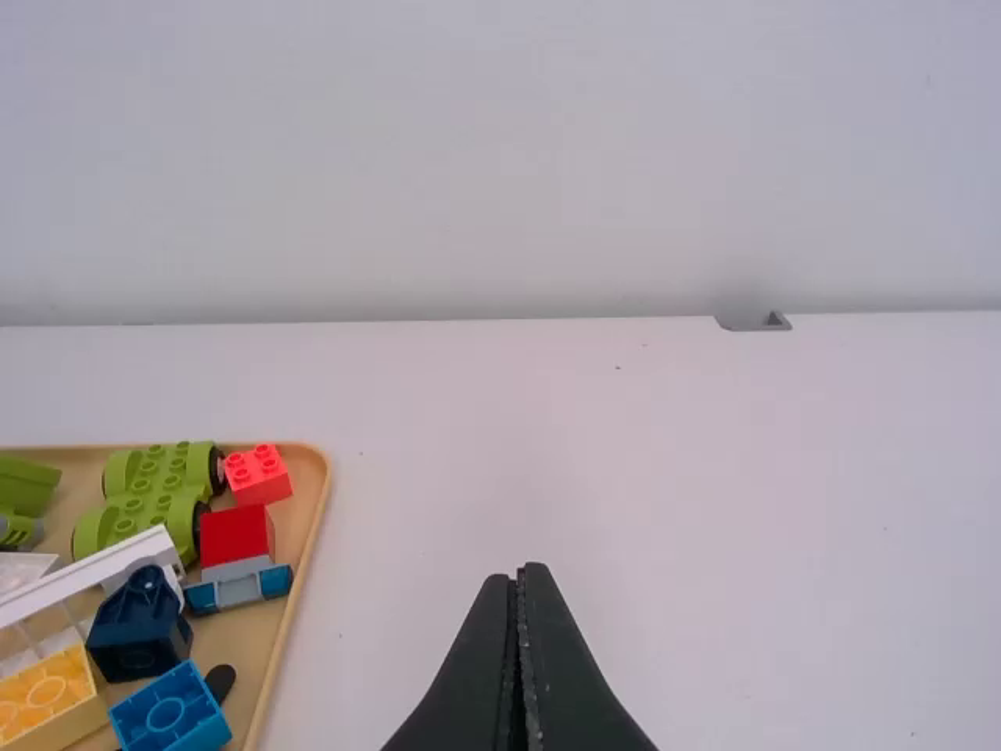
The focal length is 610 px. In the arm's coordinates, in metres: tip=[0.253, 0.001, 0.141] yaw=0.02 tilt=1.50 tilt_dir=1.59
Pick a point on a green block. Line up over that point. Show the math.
Green block: at (28, 484)
Spot straight below the gripper: below the image
Offset right in the image ~ -0.273 m
Offset up in the image ~ 0.200 m
Image right, in the arm's axes = (cos(yaw), sin(yaw)) = (cos(0.02), sin(0.02)) = (1.000, 0.020)
Image up, in the arm's axes = (-sin(yaw), cos(yaw)) = (-0.020, 1.000)
Move = offset right * image right + offset up * image up = -0.273 * (1.000, 0.020) + 0.200 * (-0.020, 1.000) = (-0.277, 0.195) m
Goal = tip + move = (0.253, 0.001) + (-0.277, 0.195) = (-0.024, 0.196) m
Distance to move = sqrt((-0.277)**2 + 0.195**2) = 0.339 m
Lined up before moving (within 0.02 m)? 0.339 >= 0.02, so no
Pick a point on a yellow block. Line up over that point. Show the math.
Yellow block: at (50, 703)
Spot straight below the gripper: below the image
Offset right in the image ~ -0.183 m
Offset up in the image ~ 0.078 m
Image right, in the arm's axes = (cos(yaw), sin(yaw)) = (cos(0.02), sin(0.02)) = (1.000, 0.020)
Image up, in the arm's axes = (-sin(yaw), cos(yaw)) = (-0.020, 1.000)
Move = offset right * image right + offset up * image up = -0.183 * (1.000, 0.020) + 0.078 * (-0.020, 1.000) = (-0.185, 0.074) m
Goal = tip + move = (0.253, 0.001) + (-0.185, 0.074) = (0.068, 0.075) m
Distance to move = sqrt((-0.185)**2 + 0.074**2) = 0.199 m
Lined up before moving (within 0.02 m)? 0.199 >= 0.02, so no
